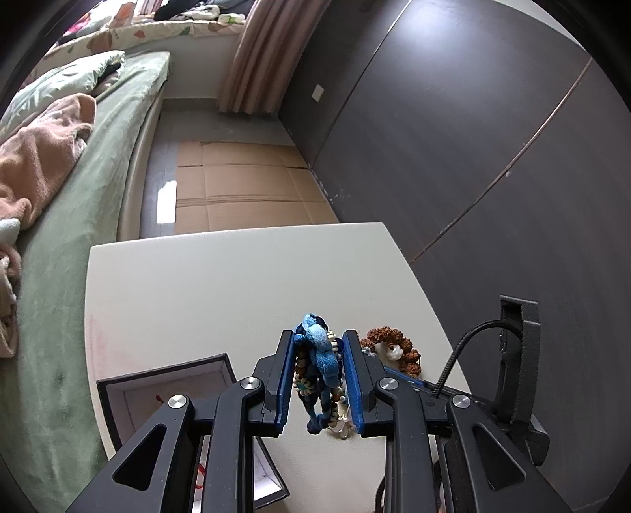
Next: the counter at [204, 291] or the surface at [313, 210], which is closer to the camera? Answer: The counter at [204, 291]
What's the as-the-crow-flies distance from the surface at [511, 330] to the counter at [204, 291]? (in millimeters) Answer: 265 millimeters
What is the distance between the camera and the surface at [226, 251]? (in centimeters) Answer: 26.5 centimeters
